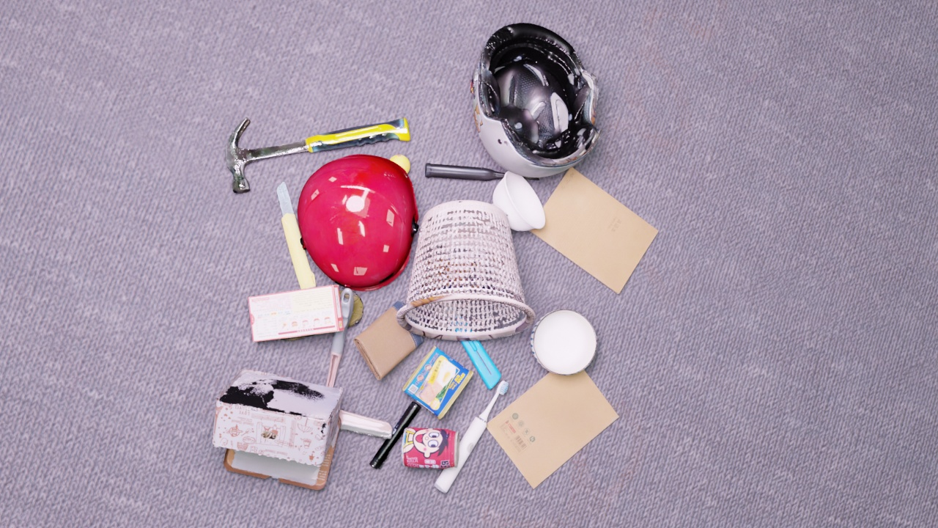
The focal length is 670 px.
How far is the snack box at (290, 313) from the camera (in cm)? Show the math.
Opposite edges: (249, 320), (341, 308)
Actual size ≈ 15.4 cm
Size in pixels = √((341 − 249)² + (320 − 308)²) = 93 px
Depth = focal length × actual size / size in pixels = 670 × 15.4 / 93 = 110.9 cm
